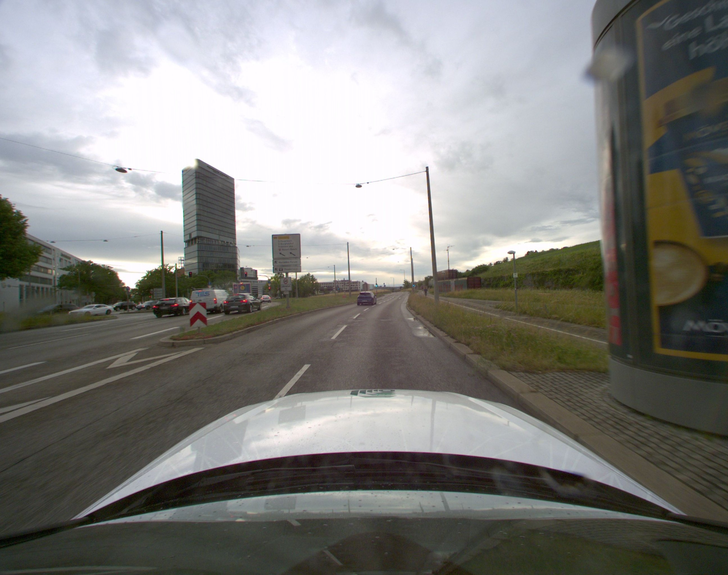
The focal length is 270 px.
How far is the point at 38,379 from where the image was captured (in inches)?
190

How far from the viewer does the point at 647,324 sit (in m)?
2.81

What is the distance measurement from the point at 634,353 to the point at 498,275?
49206 millimetres

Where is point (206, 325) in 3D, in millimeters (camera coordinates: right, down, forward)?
(-6141, 1476, 10298)

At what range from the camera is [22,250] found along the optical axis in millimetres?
18542

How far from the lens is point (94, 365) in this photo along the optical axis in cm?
555

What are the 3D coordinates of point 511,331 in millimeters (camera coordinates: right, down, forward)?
(2956, 923, 5635)

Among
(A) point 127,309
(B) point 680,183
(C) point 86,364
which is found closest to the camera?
(B) point 680,183

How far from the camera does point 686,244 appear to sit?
8.56 feet

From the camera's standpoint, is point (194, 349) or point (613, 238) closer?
point (613, 238)

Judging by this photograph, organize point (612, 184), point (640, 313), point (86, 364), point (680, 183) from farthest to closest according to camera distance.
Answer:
point (86, 364) → point (612, 184) → point (640, 313) → point (680, 183)

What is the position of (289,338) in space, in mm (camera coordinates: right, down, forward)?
(-2391, 1573, 8216)

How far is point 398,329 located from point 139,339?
8.62 metres

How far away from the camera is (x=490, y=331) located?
623 cm

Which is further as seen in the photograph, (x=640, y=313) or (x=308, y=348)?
(x=308, y=348)

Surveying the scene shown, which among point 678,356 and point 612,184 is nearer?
point 678,356

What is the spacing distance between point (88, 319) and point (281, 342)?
25.1 metres

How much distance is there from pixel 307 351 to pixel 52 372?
472 centimetres

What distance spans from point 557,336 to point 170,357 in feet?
30.0

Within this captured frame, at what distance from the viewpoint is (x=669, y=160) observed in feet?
8.79

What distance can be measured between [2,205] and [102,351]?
67.2 ft

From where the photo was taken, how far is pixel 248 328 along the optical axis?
10121mm

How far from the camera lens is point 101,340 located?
917 cm
